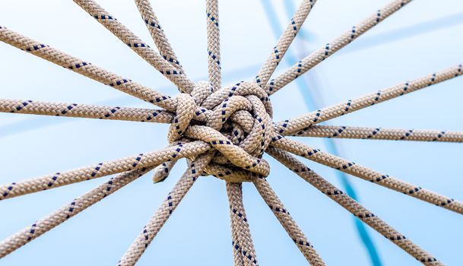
Ignore everything else; how wide is the knot at (x=226, y=128)?
A) 100mm B) 202mm
A
Guess how far the knot at (x=226, y=128) is from the lens.
A) 1364mm B) 629mm C) 2956mm
B
